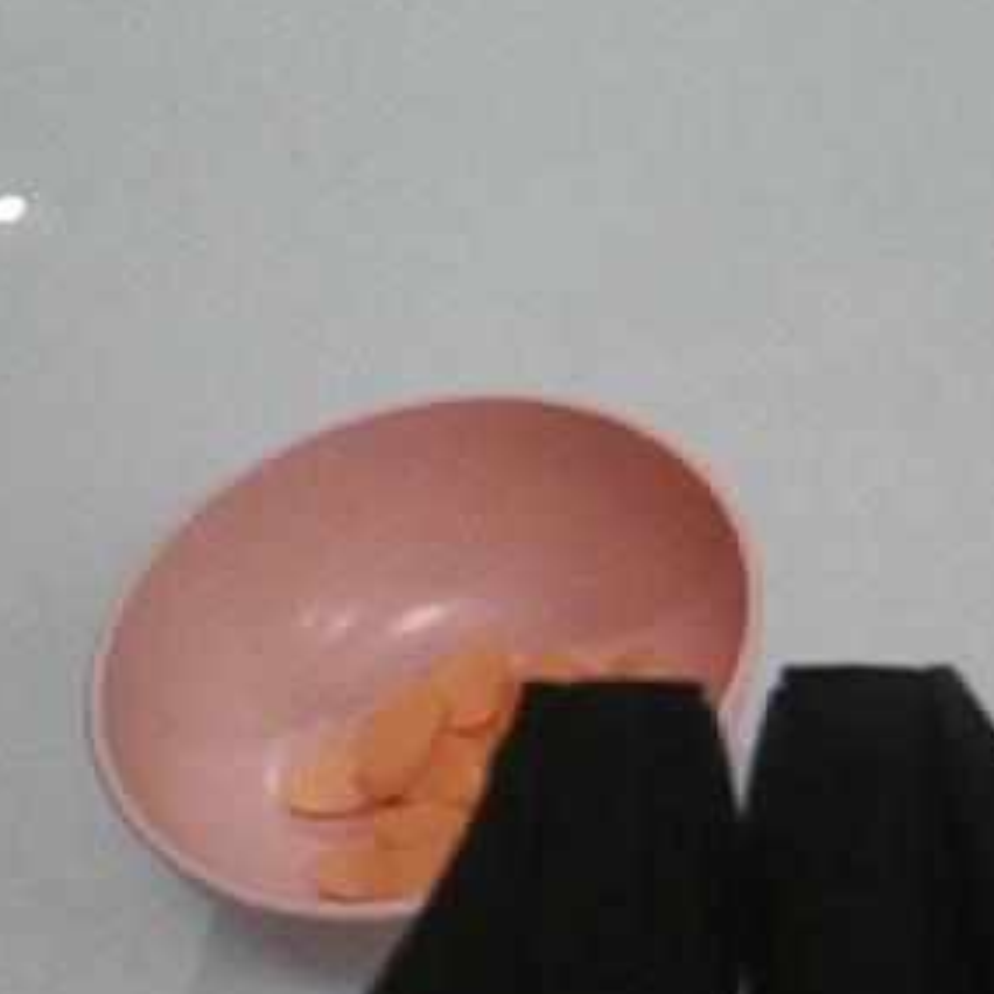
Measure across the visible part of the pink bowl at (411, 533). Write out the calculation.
Real span ≈ 13.3 cm
Edge pixels: (121, 807), (704, 474)
Span in the image = √((704 - 121)² + (807 - 474)²) = 671 px
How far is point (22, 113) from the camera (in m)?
0.626
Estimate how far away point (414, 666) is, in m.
0.397
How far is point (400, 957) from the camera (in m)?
0.088
